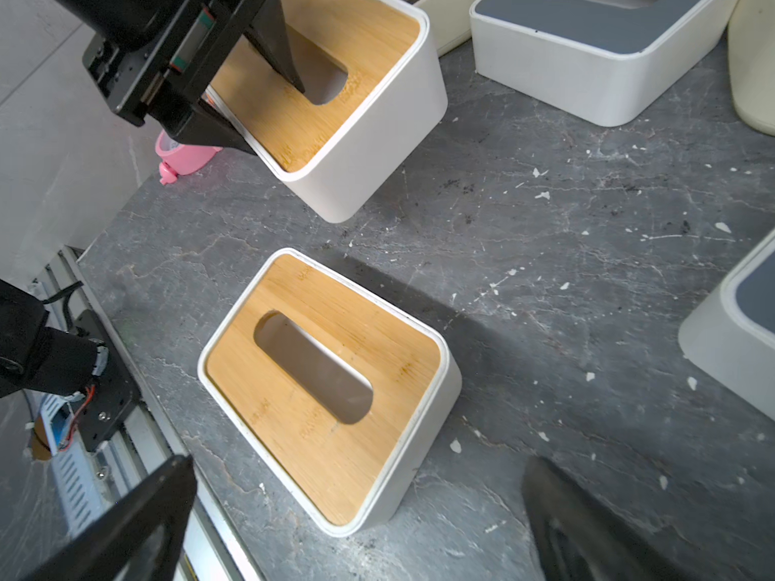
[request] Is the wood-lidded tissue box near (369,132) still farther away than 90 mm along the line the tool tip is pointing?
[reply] yes
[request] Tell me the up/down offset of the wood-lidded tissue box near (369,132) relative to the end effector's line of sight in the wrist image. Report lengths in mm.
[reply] 70 mm up
